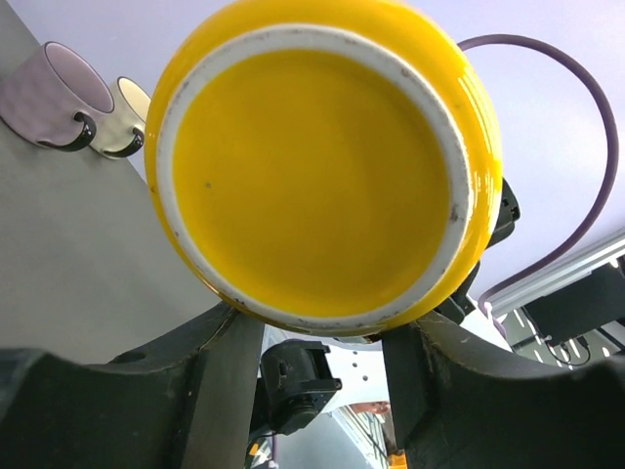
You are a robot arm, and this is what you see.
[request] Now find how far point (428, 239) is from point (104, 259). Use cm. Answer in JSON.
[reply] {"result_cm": 44.6}
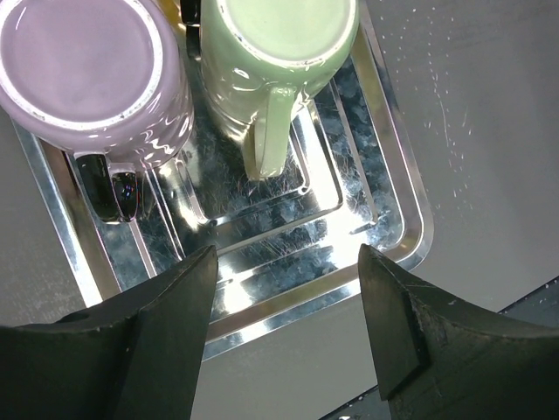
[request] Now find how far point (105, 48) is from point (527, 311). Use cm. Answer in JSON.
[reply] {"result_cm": 37.8}
